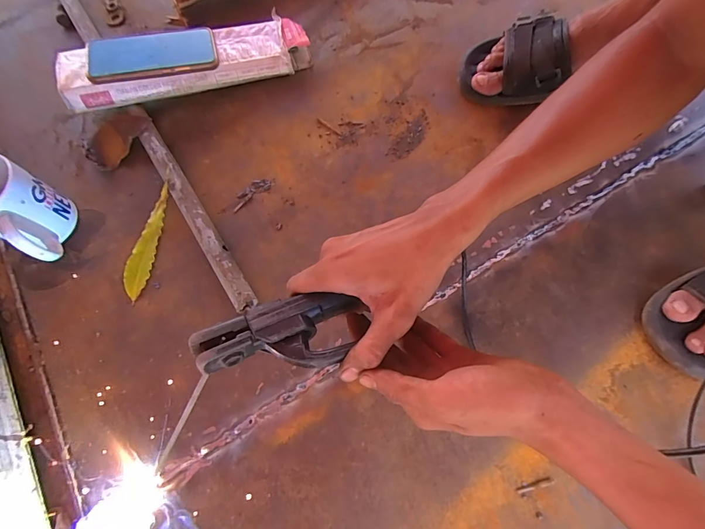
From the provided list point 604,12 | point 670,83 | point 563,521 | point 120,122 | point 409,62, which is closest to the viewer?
point 670,83

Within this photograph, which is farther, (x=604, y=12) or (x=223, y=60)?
(x=223, y=60)

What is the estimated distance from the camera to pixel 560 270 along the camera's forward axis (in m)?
0.439

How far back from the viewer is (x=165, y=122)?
0.541 m

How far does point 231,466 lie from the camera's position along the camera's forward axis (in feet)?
1.263

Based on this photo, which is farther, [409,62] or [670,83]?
[409,62]

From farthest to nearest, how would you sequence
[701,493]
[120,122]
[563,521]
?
1. [120,122]
2. [563,521]
3. [701,493]

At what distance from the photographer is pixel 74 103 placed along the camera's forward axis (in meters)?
0.496

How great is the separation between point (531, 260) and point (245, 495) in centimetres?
40.9

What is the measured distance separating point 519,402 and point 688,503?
0.090 meters

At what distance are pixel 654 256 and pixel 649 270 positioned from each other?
2.0 centimetres

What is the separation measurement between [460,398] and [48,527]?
1.435ft

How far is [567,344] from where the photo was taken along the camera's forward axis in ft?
1.338

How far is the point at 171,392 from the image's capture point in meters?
0.411

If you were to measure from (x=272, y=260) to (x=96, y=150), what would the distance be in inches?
11.95

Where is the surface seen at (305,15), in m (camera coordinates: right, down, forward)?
(-0.077, -0.405, 0.598)

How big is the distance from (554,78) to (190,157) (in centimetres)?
49.9

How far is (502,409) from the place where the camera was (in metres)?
0.214

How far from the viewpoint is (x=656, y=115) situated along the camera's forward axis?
0.936 ft

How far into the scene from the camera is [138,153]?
51.1 cm

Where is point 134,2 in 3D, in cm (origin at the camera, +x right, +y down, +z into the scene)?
(-37.5, -45.1, 63.3)

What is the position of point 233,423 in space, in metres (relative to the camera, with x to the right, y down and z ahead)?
(-0.128, 0.172, 0.397)

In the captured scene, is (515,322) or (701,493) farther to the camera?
(515,322)
